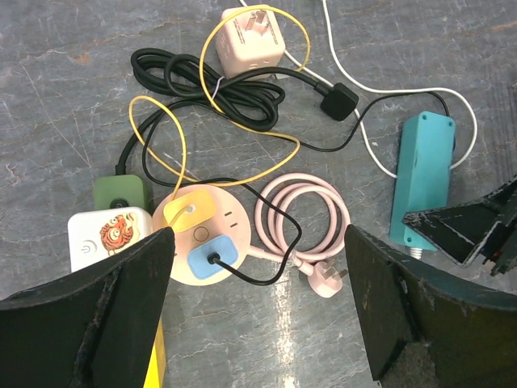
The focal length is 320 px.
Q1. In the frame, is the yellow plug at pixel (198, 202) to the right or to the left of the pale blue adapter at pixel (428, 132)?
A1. left

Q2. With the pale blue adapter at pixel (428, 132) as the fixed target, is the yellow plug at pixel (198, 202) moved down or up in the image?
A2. up

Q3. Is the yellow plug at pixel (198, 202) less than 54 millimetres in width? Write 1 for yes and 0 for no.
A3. 1

